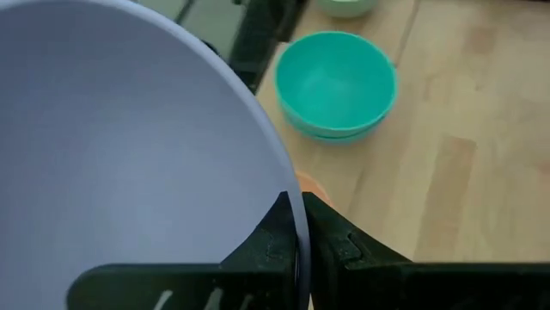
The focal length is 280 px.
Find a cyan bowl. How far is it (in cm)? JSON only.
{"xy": [334, 84], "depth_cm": 40.7}
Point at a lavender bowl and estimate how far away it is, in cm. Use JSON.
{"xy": [129, 155], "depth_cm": 13.8}
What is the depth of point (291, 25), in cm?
52.5
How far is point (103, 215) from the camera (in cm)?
14.7
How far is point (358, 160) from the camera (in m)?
0.39
